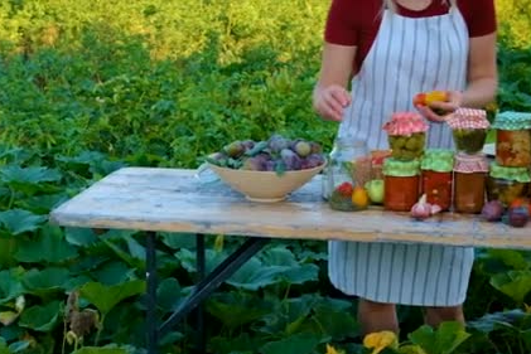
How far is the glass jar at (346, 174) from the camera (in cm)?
336.3
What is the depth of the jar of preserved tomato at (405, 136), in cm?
331.2
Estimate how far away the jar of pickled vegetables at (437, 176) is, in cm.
328.3
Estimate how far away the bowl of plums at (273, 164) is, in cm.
340.8
